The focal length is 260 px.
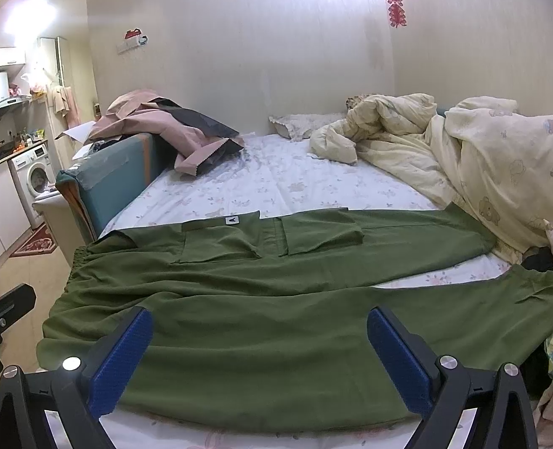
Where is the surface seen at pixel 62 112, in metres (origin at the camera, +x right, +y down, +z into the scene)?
(-2.498, -1.374, 2.057)

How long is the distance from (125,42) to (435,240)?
1976 millimetres

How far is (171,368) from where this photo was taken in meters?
0.274

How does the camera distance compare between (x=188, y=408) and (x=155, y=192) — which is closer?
(x=188, y=408)

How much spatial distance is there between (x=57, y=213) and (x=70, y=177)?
0.407m

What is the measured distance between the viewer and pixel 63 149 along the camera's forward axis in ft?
7.230

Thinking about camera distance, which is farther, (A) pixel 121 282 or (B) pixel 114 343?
(A) pixel 121 282

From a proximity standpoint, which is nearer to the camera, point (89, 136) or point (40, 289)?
point (89, 136)

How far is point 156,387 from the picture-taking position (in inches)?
9.82

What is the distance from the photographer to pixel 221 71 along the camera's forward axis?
143.1 centimetres

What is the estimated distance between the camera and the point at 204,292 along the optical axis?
39.6 cm

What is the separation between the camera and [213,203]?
28.29 inches

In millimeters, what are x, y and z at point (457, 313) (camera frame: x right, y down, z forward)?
(284, 134, 313)

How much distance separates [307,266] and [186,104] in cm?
150.8

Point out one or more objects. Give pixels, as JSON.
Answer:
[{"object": "cream quilt", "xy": [501, 165]}]

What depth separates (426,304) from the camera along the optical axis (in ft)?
1.126

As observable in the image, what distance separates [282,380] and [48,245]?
228.7 cm

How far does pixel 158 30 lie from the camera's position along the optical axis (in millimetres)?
1212
